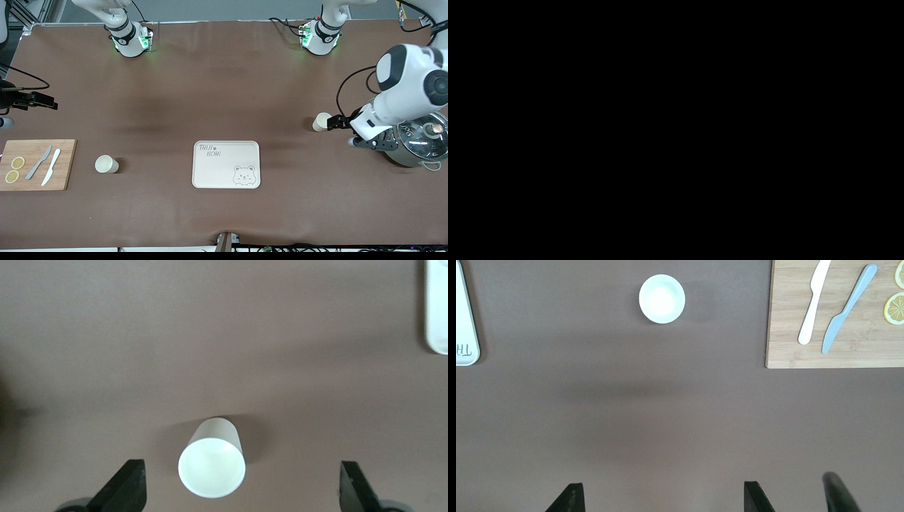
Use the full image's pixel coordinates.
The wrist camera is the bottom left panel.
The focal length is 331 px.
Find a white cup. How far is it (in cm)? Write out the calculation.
Location: (212, 457)
Opposite edges: (195, 493), (236, 428)
Span in pixels = sqrt((236 - 195)**2 + (493 - 428)**2) = 77 px
Actual span ~ 9.1 cm
Depth = focal length * actual span / span in pixels = 331 * 9.1 / 77 = 39.1 cm
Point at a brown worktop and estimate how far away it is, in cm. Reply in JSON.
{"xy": [201, 274], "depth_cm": 41.1}
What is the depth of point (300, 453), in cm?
47.8
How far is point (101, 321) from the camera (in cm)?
41.5
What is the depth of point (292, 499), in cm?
49.4
